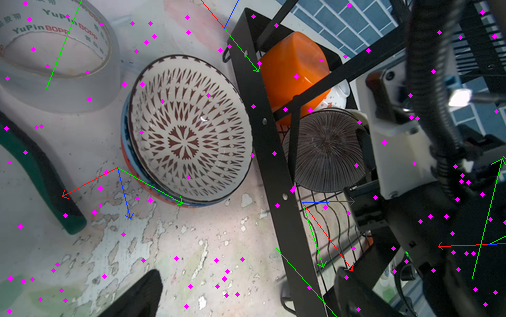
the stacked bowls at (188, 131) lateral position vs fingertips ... Left by 5.9 cm.
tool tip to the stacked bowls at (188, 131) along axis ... 12.7 cm.
